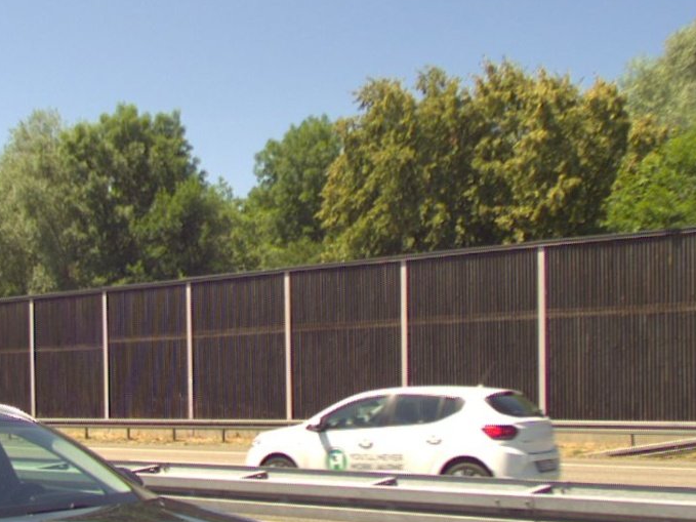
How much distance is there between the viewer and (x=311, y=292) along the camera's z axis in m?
32.3

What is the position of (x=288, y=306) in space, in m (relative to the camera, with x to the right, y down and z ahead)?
(-1.95, 1.36, 32.72)

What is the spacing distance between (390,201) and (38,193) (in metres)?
27.7

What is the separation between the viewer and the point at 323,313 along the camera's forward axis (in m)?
32.1

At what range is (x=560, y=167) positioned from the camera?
1215 inches

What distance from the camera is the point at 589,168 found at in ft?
106

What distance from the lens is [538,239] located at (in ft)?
94.9

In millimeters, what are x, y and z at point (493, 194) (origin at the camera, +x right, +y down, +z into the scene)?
(4086, -1832, 32037)

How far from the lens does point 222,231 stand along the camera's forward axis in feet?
181

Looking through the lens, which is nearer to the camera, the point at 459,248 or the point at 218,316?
the point at 459,248

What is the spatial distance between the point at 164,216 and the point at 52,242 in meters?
7.09

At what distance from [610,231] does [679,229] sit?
1.61 m

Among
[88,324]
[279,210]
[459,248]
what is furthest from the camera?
[279,210]

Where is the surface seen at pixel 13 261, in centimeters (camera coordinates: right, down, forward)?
(-1917, -22, 5705)

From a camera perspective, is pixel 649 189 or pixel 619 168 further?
pixel 619 168

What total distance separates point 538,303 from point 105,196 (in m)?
30.1

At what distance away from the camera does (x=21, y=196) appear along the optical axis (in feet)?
172

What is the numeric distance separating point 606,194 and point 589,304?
5334 millimetres

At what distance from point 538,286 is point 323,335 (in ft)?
21.9

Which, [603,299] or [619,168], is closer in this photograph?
[603,299]

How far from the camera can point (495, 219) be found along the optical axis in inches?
1275

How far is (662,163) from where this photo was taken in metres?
29.0

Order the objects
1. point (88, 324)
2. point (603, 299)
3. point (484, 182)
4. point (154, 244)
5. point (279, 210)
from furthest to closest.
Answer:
1. point (279, 210)
2. point (154, 244)
3. point (88, 324)
4. point (484, 182)
5. point (603, 299)
